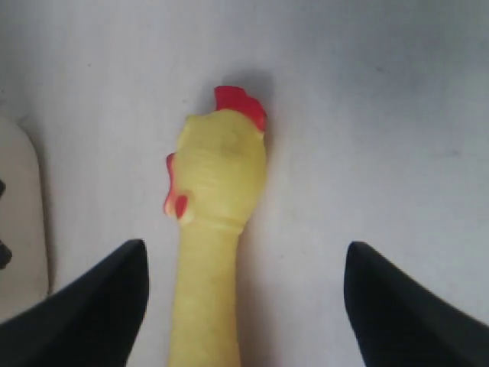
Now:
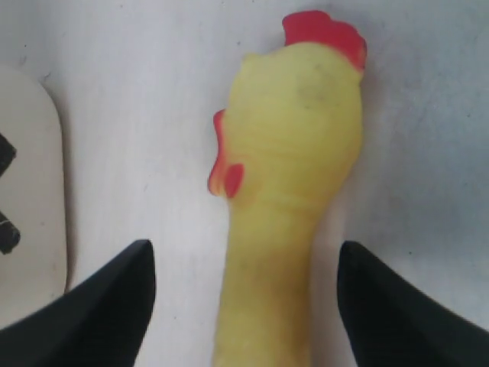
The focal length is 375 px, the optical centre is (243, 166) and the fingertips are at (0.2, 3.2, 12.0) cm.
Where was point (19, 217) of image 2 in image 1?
[10, 239]
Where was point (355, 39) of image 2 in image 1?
[259, 111]
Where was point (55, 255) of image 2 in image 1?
[38, 270]
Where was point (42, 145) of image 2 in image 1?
[24, 179]
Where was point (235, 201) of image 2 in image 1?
[182, 220]
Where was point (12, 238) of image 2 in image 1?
[5, 256]
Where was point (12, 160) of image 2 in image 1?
[3, 193]
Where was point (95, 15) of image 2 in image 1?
[67, 71]
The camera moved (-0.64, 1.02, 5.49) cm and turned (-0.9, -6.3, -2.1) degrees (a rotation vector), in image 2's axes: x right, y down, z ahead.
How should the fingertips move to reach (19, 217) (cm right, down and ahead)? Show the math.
Same point in image 1: (10, 239)
Lens distortion: small
Without the rotation = (10, 239) rotated by (0.9, 6.3, 2.1) degrees = (62, 221)
Shift in x = 62 − 19 = 43 px
Pixels from centre = 62 − 243 = -181 px
Depth = (focal length × move right − pixels from centre × move ahead) / shift = (375 × (-0.64) − (-181) × 5.49) / 43 = (-240 − (-993.69)) / 43 = 753.69 / 43 = 17.5 cm
Right of the camera ≈ -10.3 cm
Down from the camera ≈ 2.4 cm
From the fingertips = (right, down, depth) − fingertips = (-10.3, 2.4, 17.5) − (0.2, 3.2, 12.0) = (-10.5, -0.8, 5.5) cm
Is that point where the fingertips would close? no
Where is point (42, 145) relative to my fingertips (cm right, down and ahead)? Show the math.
Same point in image 1: (24, 179)
Lens distortion: small
Without the rotation = (24, 179) rotated by (0.9, 6.3, 2.1) degrees = (76, 166)
Shift in x = 76 − 42 = 34 px
Pixels from centre = 76 − 243 = -167 px
Depth = (focal length × move right − pixels from centre × move ahead) / shift = (375 × (-0.64) − (-167) × 5.49) / 34 = (-240 − (-916.83)) / 34 = 676.83 / 34 = 19.9 cm
Right of the camera ≈ -10.5 cm
Down from the camera ≈ -1.1 cm
From the fingertips = (right, down, depth) − fingertips = (-10.5, -1.1, 19.9) − (0.2, 3.2, 12.0) = (-10.7, -4.3, 7.9) cm
Is that point where the fingertips would close? no
